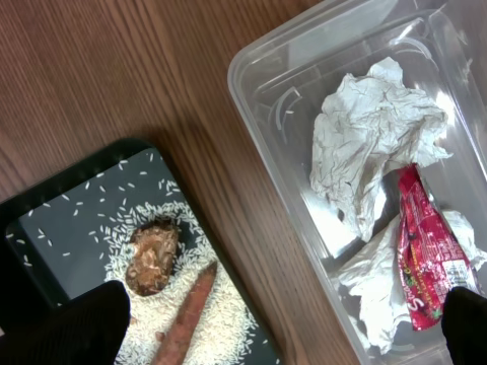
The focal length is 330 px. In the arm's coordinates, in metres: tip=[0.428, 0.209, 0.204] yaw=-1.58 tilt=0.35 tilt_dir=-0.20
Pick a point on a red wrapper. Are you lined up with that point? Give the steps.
Red wrapper: pixel (433, 263)
Where the gripper would land: (270, 193)
Offset right in the picture ≈ 0.134 m
Offset up in the picture ≈ -0.051 m
Picture right, in the arm's axes = (cos(yaw), sin(yaw)) = (cos(-1.58), sin(-1.58)) = (-0.009, -1.000)
Picture up, in the arm's axes = (-sin(yaw), cos(yaw)) = (1.000, -0.009)
Move = offset right * picture right + offset up * picture up = 0.134 * (-0.009, -1.000) + (-0.051) * (1.000, -0.009) = (-0.052, -0.134) m
New position = tip + move = (0.428, 0.209) + (-0.052, -0.134) = (0.376, 0.075) m
Length of the move = sqrt((-0.052)^2 + (-0.134)^2) = 0.144 m
Lined up (within 0.02 m)? 0.144 >= 0.02, so no
